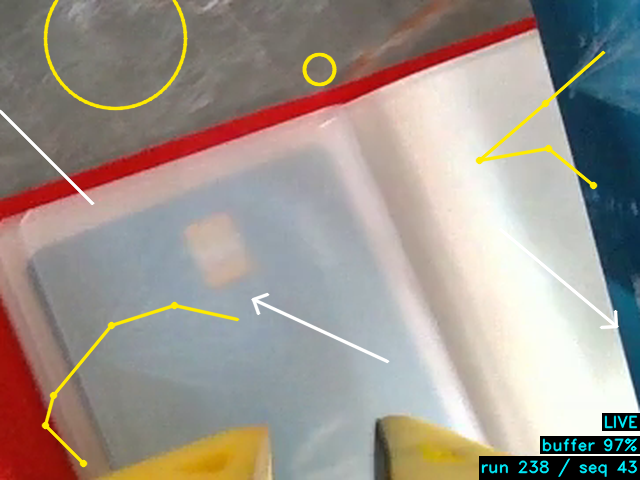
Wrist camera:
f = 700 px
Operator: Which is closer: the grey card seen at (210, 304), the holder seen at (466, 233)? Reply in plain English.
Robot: The grey card is nearer the lens.
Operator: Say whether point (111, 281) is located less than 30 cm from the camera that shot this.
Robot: Yes.
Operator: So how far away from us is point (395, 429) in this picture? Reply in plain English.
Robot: Its depth is about 8.7 cm.
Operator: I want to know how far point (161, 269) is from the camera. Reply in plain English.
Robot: Close to 10.8 cm.
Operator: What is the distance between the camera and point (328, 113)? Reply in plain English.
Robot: The depth is 12.6 cm.
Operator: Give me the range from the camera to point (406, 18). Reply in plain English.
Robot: Looks like 15.1 cm.
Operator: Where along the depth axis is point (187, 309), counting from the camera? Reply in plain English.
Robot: That's 10.9 cm.
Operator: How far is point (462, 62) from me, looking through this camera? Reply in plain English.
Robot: 13.9 cm.
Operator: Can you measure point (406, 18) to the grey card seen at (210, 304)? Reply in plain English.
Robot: They're about 8.1 cm apart.
